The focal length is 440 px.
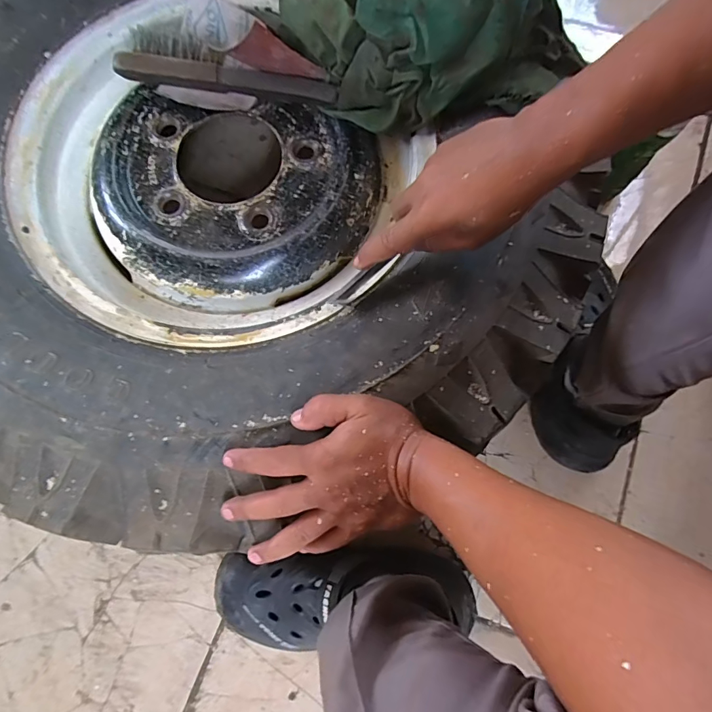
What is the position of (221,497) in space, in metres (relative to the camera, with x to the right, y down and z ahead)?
(-0.109, 0.116, 0.358)

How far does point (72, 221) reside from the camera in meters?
0.48

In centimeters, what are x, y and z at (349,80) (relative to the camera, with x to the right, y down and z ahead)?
(-0.7, -28.4, 45.3)

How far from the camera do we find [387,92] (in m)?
0.45

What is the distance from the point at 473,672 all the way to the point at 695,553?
45.1 centimetres

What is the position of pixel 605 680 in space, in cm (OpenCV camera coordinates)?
(8.6, 11.2, 15.2)

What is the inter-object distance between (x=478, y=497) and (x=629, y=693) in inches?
4.43

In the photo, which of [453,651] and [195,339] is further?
[195,339]

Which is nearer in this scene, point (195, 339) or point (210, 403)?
point (210, 403)

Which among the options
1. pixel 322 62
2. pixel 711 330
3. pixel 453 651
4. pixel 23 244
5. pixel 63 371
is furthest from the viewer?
pixel 322 62

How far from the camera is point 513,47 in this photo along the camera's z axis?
1.344 feet

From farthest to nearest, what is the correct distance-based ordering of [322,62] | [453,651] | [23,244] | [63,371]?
[322,62]
[23,244]
[63,371]
[453,651]

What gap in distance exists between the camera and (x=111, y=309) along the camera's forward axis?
0.42 metres

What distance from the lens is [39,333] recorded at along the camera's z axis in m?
0.38

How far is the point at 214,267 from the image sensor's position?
0.44m

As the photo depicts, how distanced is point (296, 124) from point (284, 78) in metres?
0.05

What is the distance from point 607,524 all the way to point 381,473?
0.15 meters

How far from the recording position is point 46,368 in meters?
0.37

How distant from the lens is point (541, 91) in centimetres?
43.1

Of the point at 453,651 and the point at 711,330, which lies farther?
the point at 711,330

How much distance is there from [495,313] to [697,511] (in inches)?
16.10

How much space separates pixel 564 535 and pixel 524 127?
0.823ft

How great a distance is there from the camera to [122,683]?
1.627 feet
